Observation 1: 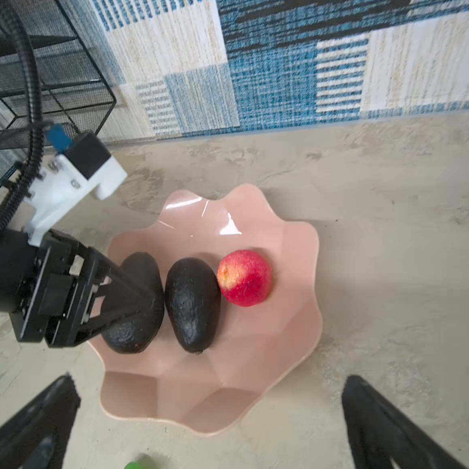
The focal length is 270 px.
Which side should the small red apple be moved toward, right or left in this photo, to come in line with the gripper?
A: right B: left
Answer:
B
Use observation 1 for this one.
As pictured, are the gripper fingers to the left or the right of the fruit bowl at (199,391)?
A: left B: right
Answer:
B
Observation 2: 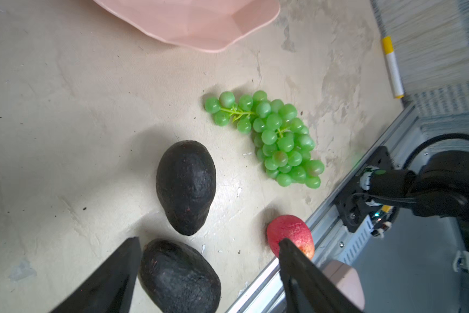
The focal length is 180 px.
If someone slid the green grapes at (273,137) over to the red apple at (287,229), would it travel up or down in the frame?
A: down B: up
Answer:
A
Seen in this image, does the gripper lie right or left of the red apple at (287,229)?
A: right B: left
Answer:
B
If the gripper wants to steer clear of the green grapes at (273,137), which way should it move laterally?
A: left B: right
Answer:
A
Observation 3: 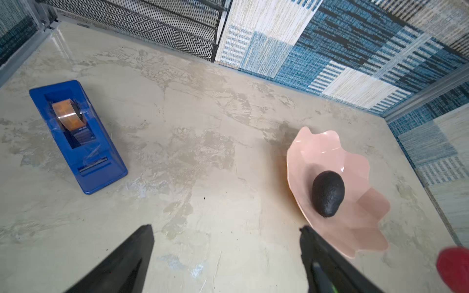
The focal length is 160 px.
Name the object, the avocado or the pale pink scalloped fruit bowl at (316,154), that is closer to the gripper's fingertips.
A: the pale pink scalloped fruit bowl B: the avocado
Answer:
B
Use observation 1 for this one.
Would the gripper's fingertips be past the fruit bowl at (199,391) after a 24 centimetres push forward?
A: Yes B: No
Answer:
A
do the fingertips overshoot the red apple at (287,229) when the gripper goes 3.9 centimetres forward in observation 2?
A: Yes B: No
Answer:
B
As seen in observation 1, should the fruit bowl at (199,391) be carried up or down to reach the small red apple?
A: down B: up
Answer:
B
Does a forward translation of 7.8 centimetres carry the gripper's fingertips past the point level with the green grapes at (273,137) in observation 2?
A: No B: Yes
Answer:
A
